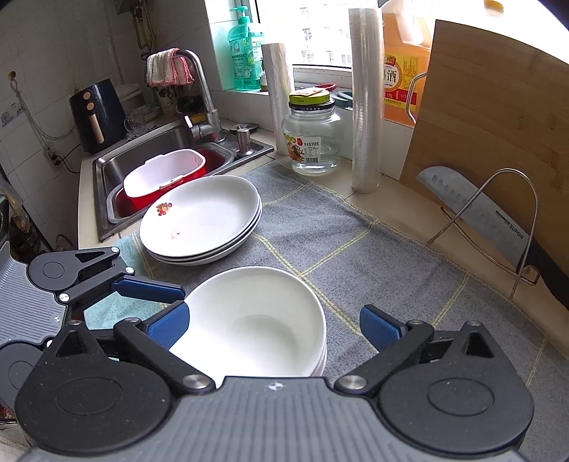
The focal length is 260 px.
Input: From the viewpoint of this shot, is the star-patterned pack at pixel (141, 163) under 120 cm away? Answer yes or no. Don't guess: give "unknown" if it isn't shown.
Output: unknown
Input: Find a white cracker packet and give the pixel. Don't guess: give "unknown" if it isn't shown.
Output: unknown
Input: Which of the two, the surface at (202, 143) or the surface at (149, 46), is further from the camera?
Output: The surface at (149, 46), by depth.
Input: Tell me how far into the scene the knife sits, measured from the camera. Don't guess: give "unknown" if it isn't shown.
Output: Close to 25.1 cm.
